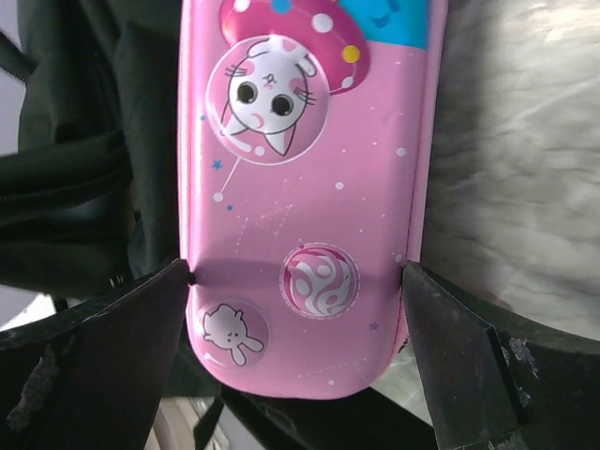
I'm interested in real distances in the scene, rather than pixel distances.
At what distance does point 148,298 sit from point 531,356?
0.099 m

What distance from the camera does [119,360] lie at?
0.094m

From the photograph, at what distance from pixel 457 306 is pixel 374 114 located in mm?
73

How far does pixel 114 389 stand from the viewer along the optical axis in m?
0.092

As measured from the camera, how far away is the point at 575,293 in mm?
138

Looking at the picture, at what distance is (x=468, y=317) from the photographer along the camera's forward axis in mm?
87

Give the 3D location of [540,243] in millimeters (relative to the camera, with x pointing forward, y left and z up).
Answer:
(144, -92, -8)

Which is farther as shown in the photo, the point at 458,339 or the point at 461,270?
the point at 461,270

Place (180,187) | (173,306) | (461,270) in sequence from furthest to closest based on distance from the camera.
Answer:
(461,270), (180,187), (173,306)

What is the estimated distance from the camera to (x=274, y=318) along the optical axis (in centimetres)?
14.6

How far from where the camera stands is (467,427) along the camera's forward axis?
0.288 feet

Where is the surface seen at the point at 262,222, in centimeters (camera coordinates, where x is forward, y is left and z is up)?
(14.1, 1.7, 0.0)

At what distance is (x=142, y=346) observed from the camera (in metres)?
0.107

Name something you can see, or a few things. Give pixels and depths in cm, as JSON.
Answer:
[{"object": "pencil case", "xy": [300, 187], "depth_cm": 13.9}]

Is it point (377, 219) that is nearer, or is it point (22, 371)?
point (22, 371)

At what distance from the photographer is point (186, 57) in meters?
0.135

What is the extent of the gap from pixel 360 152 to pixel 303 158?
21mm

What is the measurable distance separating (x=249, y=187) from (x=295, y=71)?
0.147 feet
